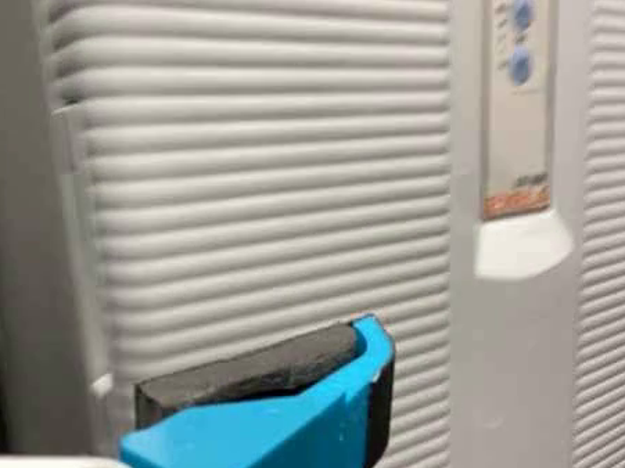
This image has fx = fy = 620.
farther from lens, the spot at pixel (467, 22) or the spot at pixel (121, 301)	the spot at pixel (467, 22)
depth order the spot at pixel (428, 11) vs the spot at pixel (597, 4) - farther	the spot at pixel (597, 4)
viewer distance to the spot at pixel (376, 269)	215 millimetres
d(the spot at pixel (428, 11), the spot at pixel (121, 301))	137 millimetres
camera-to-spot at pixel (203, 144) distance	177 millimetres
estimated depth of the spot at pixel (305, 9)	189 millimetres
